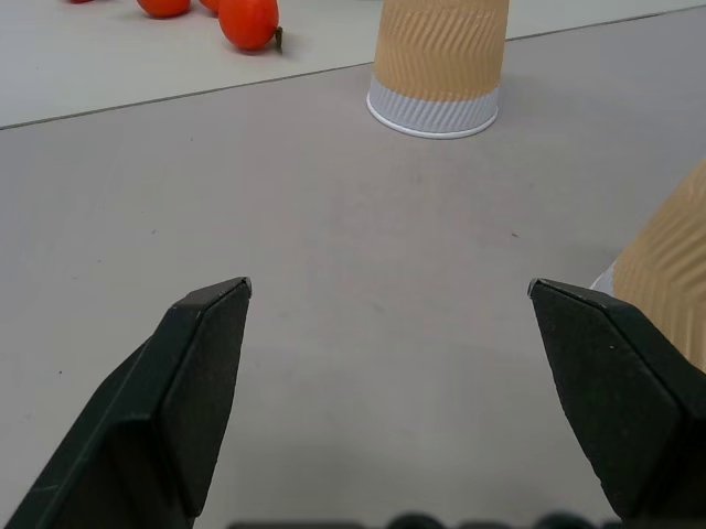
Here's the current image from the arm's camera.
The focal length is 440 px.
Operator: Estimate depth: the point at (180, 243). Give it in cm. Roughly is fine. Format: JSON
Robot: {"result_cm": 18}
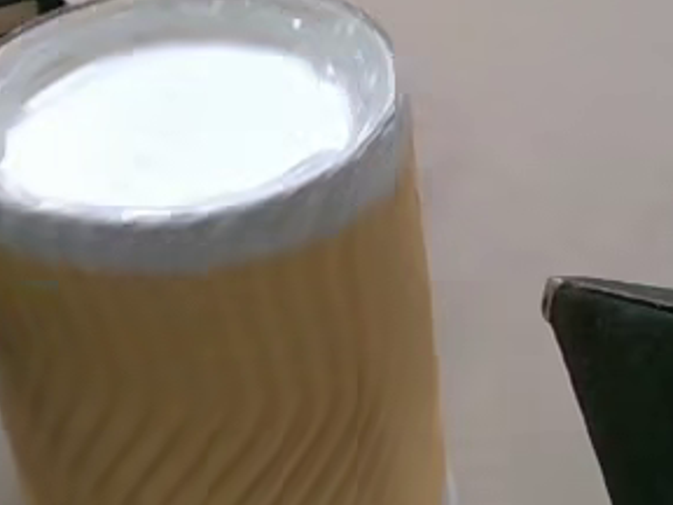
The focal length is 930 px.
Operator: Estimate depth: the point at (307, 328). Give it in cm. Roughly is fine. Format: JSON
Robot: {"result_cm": 9}
